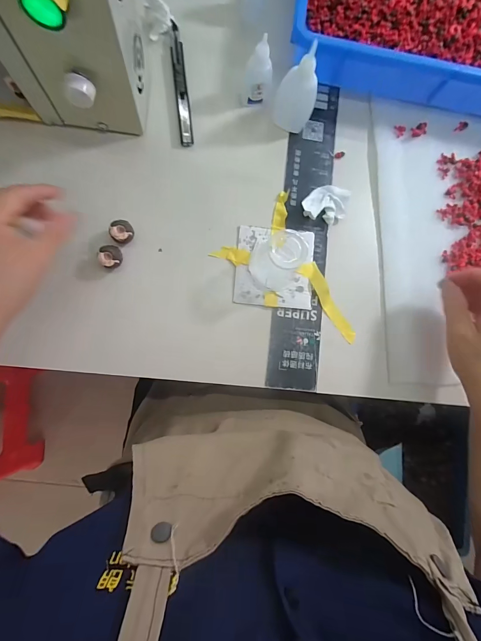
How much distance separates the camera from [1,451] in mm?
856

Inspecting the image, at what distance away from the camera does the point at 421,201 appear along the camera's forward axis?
15.57 inches

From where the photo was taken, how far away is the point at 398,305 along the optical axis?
380 mm

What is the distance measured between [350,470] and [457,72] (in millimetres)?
441

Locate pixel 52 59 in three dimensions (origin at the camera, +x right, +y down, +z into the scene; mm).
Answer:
(-164, -227, 276)

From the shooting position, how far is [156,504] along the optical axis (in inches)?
8.90

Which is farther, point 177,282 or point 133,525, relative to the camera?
point 177,282

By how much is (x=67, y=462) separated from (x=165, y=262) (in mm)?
1020

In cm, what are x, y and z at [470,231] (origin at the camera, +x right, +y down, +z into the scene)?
(28.7, -11.1, 39.5)

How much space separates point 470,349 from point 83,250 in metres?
0.400

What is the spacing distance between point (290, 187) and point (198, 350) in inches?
8.74

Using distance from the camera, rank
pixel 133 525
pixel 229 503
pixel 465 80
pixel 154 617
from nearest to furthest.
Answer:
pixel 154 617, pixel 133 525, pixel 229 503, pixel 465 80

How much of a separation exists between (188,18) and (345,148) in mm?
243

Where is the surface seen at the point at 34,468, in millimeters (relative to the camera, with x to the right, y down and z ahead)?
(-664, 477, 1022)

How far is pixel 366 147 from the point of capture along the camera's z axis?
39.5 centimetres

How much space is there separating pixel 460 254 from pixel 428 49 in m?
0.254

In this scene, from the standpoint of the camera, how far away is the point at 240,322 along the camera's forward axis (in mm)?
363

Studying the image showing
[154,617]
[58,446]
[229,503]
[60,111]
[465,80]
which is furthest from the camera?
[58,446]

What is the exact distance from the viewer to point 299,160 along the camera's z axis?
38.6 centimetres

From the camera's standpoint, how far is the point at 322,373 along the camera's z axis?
1.204 feet

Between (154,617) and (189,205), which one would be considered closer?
(154,617)

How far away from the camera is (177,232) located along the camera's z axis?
36.3cm

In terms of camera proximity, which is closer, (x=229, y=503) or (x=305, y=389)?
(x=229, y=503)
